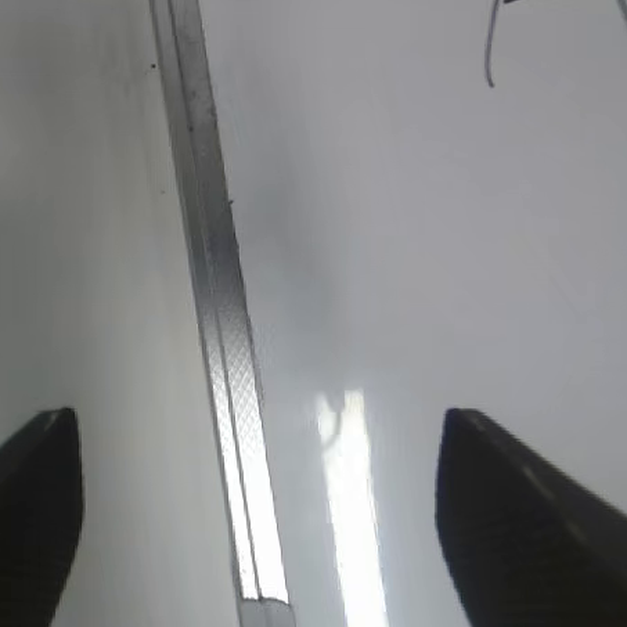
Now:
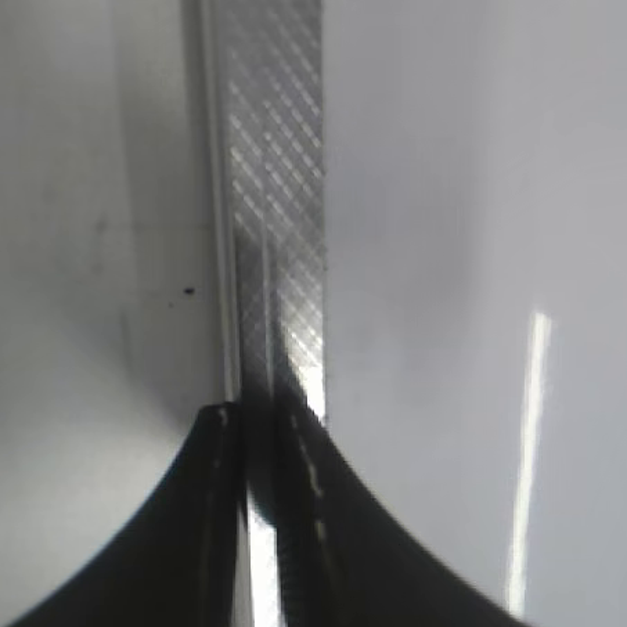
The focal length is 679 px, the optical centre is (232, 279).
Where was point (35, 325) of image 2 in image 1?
[83, 71]
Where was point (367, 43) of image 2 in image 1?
out of view
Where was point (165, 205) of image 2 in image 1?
[135, 16]
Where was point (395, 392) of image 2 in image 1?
[252, 103]
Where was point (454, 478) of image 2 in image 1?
[294, 155]
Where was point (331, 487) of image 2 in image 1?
on the gripper
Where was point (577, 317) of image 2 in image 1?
[345, 63]
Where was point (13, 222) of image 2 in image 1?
[74, 25]
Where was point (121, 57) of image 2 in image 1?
out of view
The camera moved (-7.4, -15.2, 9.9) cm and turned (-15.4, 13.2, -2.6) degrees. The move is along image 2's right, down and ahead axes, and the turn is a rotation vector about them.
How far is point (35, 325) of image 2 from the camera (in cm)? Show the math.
Same point in image 1: (83, 71)
Lens distortion: small
Without the rotation = (83, 71) rotated by (15.4, -13.2, 2.6) degrees = (-112, -197)
Parallax in y = -197 - 325 = -522 px
Pixels from centre = -197 - 279 = -476 px
Depth = (focal length · move down - pixels from centre · move ahead) / parallax = (679 · (-15.2) - (-476) · 9.9) / (-522) = (-10320.8 - (-4712.4)) / (-522) = -5608.4 / (-522) = 10.7 cm
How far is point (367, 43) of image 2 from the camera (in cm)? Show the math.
Same point in image 1: out of view, so can't triangulate
Depth ≈ 10.4 cm
